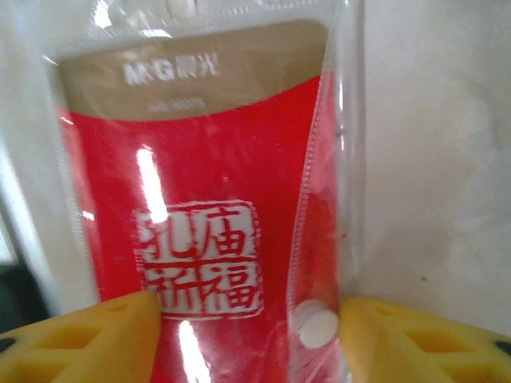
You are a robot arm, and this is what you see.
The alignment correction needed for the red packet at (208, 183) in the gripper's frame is 1.2 centimetres left and 3.8 centimetres up.
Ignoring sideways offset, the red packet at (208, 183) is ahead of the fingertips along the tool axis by 0.6 centimetres.
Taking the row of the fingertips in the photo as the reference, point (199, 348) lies below it.
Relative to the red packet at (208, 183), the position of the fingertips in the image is lower.
